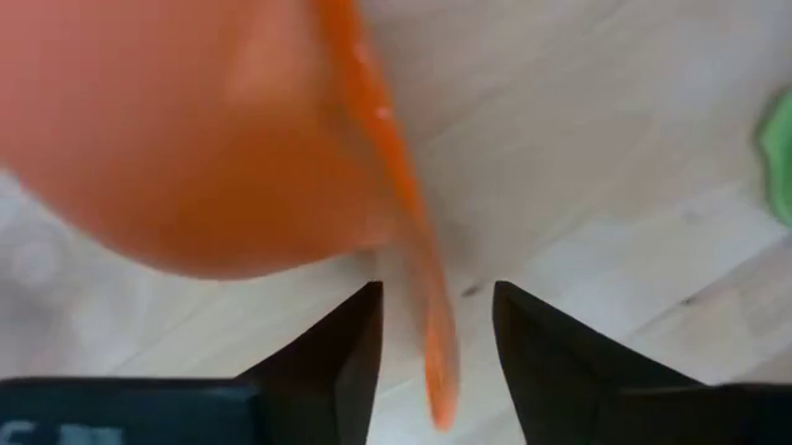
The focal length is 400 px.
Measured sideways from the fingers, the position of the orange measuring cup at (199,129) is 58 mm left.
